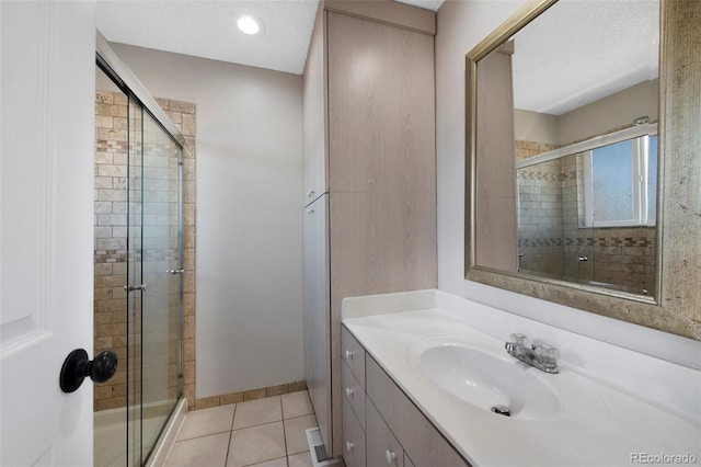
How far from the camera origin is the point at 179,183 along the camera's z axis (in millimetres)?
1857

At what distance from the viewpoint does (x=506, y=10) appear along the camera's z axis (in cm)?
107

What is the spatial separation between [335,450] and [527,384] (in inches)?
39.5

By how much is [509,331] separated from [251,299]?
1638 millimetres

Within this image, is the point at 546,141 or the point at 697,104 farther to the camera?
the point at 546,141

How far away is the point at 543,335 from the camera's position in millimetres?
919

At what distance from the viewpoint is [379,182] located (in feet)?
4.54

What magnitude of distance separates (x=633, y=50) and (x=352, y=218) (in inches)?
41.5

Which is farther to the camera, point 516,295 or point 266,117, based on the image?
point 266,117

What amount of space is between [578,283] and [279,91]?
6.99ft

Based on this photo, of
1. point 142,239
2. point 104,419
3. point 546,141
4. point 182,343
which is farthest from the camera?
point 182,343

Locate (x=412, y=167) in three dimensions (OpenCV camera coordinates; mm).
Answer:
(328, -351, 1430)

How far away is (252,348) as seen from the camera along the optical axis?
1.97m

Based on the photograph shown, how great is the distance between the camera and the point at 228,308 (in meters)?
1.93

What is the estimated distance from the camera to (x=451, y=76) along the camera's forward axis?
1.36m

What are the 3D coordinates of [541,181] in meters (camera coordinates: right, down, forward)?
(0.68, -0.19, 0.96)

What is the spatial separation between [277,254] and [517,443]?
1761 mm

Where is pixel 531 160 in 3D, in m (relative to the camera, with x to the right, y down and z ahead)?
(0.67, -0.27, 1.00)

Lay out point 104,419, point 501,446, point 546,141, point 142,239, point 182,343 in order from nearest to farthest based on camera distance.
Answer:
point 501,446, point 546,141, point 104,419, point 142,239, point 182,343

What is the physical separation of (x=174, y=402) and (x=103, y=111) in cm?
174

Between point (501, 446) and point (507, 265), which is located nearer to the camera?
point (501, 446)

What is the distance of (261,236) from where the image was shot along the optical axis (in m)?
2.01

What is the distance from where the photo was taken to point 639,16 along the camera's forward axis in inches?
27.8
